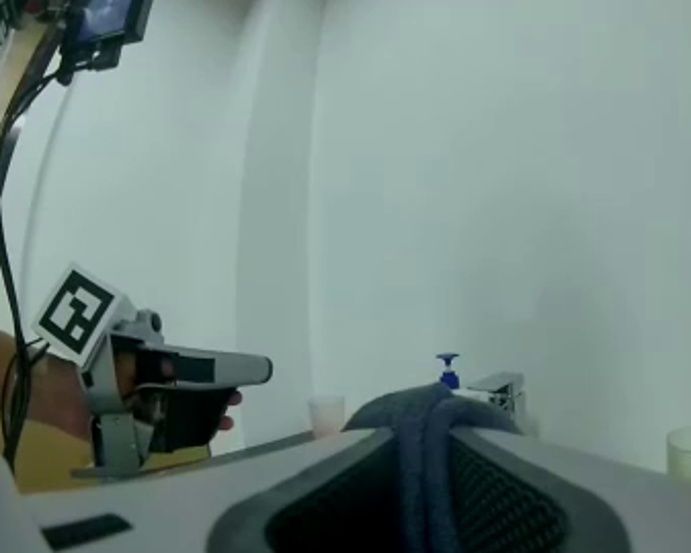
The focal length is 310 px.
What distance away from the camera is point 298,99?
90.7 centimetres

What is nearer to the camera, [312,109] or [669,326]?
[669,326]

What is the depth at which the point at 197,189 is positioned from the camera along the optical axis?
1.015 m

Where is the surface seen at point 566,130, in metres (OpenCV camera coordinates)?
(0.328, -0.232, 0.369)

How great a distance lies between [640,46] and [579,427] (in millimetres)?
595

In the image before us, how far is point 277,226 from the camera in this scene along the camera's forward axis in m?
0.823

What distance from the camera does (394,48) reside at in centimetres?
68.4

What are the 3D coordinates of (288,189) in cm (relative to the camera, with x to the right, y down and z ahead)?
(-16.2, -23.8, 85.3)

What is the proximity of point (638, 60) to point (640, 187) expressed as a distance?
214mm

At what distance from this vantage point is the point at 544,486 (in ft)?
0.173

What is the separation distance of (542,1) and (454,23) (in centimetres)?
20.5

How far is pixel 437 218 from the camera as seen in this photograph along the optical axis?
1.812 ft

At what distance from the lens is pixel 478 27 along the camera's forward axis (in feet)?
1.643

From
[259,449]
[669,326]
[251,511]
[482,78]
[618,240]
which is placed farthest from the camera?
[259,449]

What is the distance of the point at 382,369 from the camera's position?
2.075 feet

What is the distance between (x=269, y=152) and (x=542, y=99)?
68.2 cm

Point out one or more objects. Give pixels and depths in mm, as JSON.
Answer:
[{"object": "faucet", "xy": [501, 390], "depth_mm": 340}]

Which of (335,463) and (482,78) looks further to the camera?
(482,78)
